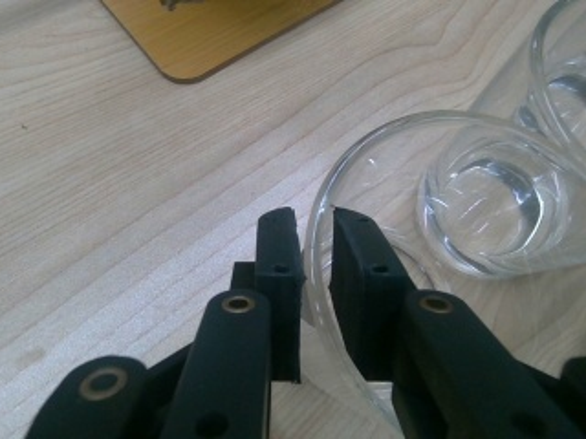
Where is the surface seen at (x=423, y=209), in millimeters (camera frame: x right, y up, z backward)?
(56, 4, -175)

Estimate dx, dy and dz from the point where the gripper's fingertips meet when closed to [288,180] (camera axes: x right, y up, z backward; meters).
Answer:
(-0.006, 0.025, -0.060)

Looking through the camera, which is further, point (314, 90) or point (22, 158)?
point (314, 90)

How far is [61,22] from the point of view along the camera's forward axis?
0.182m

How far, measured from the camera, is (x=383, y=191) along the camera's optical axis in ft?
0.571

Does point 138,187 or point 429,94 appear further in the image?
point 429,94

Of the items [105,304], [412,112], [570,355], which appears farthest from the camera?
[412,112]

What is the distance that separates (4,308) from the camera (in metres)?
0.139

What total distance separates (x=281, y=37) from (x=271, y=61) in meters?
0.016

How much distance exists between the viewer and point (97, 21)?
18.6cm

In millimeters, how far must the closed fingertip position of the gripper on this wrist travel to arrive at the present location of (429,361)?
56

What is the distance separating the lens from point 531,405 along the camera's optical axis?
5.1 centimetres

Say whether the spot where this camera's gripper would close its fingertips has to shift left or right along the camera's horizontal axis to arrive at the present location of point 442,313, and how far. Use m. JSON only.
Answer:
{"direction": "right", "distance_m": 0.023}

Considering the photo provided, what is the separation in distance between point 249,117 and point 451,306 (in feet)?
0.438

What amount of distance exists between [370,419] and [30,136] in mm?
178

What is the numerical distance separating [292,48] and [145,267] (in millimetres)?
128

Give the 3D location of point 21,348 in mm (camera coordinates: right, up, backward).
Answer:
(-97, -46, -136)

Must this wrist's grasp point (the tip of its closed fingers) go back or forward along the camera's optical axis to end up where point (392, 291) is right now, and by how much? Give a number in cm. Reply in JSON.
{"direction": "back", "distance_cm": 3.6}

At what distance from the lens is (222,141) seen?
175 millimetres

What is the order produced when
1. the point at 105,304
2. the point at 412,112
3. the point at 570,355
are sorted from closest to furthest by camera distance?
the point at 105,304 < the point at 570,355 < the point at 412,112

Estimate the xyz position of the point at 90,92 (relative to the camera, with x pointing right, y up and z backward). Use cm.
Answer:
(-9.1, 5.7, -17.3)

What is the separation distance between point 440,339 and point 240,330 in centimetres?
3.2

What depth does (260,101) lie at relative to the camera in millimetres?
185

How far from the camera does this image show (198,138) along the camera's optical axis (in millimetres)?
174

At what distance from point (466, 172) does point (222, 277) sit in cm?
11.4

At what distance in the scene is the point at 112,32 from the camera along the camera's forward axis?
0.185m
